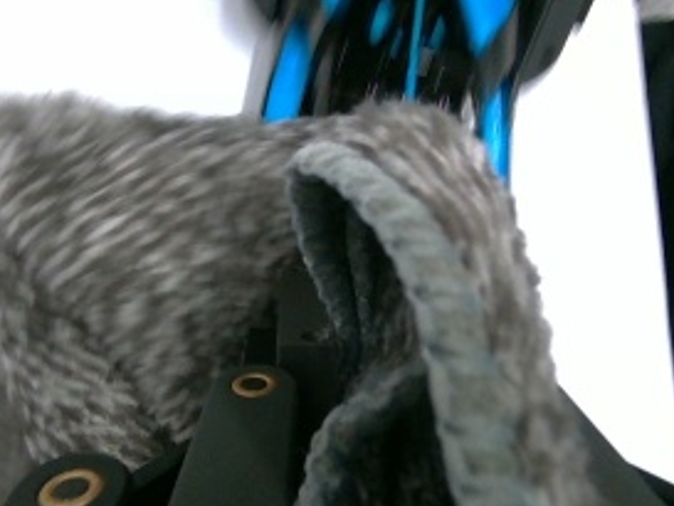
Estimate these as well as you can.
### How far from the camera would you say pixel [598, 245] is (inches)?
6.4

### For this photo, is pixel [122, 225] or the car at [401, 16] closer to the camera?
pixel [122, 225]

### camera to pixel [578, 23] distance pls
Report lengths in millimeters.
147

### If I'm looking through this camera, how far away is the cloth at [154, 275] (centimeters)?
10.3

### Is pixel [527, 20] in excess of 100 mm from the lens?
Yep.

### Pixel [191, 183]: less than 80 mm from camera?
Nope.

